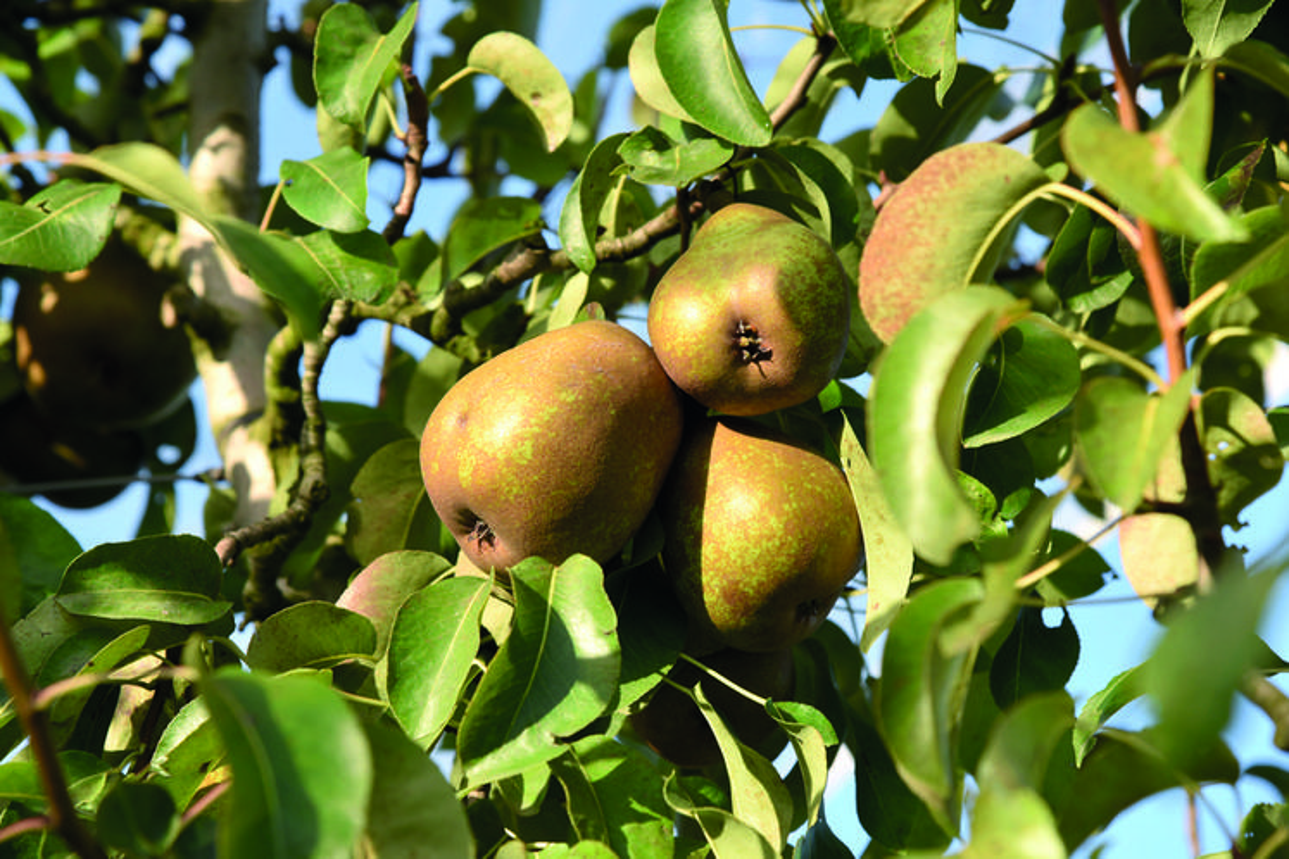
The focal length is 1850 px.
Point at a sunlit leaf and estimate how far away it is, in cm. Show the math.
Location: (930, 414)
Edges: (913, 545), (951, 294)
Size in pixels = sqrt((951 - 913)^2 + (545 - 294)^2) = 254 px
Physical size ≈ 6.0 cm
Distance = focal length * physical size / size in pixels = 1850 * 6.0 / 254 = 43.7 cm
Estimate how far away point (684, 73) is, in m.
0.607
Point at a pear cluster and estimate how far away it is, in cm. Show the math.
Location: (675, 452)
Edges: (639, 732), (722, 209)
Size in pixels = sqrt((722 - 639)^2 + (732 - 209)^2) = 530 px
Physical size ≈ 16.6 cm
Distance = focal length * physical size / size in pixels = 1850 * 16.6 / 530 = 57.9 cm
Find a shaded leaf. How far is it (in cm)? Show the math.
Location: (542, 671)
Edges: (490, 780), (594, 563)
Size in pixels = sqrt((594 - 490)^2 + (780 - 563)^2) = 241 px
Physical size ≈ 6.8 cm
Distance = focal length * physical size / size in pixels = 1850 * 6.8 / 241 = 52.2 cm
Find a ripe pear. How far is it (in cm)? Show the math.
Location: (553, 445)
Edges: (446, 525), (660, 369)
Size in pixels = sqrt((660 - 446)^2 + (525 - 369)^2) = 265 px
Physical size ≈ 8.2 cm
Distance = focal length * physical size / size in pixels = 1850 * 8.2 / 265 = 57.2 cm
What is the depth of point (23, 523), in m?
0.710
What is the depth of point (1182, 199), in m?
0.418
